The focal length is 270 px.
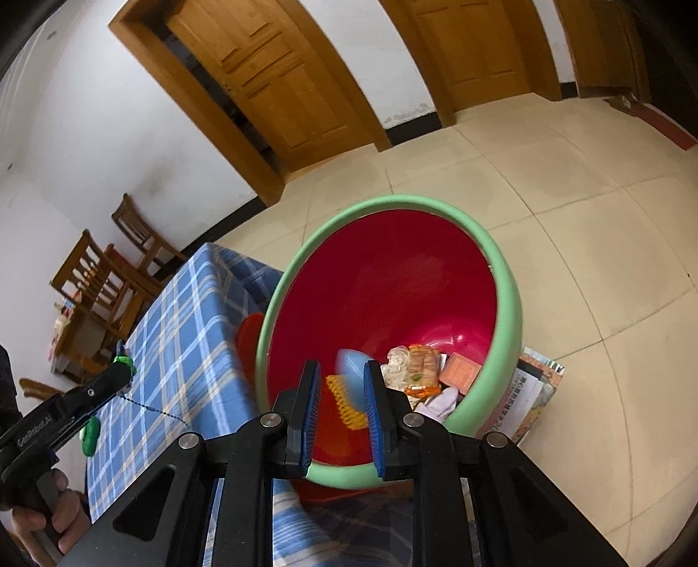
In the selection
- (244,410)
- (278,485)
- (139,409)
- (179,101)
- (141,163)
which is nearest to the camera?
(278,485)

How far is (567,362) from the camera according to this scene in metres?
0.48

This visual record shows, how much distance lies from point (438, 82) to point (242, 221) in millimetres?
1721

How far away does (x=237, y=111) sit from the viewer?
5.803 ft

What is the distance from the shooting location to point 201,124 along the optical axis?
4.437ft

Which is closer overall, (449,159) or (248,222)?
(449,159)

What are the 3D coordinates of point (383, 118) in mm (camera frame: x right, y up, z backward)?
(213, 1000, -1423)

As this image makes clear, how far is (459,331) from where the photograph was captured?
1.261ft

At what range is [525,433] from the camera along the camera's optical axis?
0.27 m

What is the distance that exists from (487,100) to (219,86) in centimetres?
198.6

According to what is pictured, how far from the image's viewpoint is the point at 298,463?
0.06 meters

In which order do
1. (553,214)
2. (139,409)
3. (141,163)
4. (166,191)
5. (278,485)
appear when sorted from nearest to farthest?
(278,485) → (139,409) → (553,214) → (141,163) → (166,191)

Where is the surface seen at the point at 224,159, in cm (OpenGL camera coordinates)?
(-84.6, 86.4, -159.0)

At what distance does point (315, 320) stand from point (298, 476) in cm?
26.1

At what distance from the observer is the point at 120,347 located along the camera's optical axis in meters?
0.15

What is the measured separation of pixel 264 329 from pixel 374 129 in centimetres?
159.3

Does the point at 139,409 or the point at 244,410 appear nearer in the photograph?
the point at 244,410

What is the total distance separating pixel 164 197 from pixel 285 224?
1.15 metres

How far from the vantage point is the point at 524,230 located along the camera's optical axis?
76.3cm

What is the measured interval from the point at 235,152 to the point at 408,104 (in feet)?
3.76

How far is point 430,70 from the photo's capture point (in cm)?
116.7

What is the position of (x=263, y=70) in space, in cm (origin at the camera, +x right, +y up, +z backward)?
(-57.3, 147.6, -137.2)

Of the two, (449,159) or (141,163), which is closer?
(449,159)
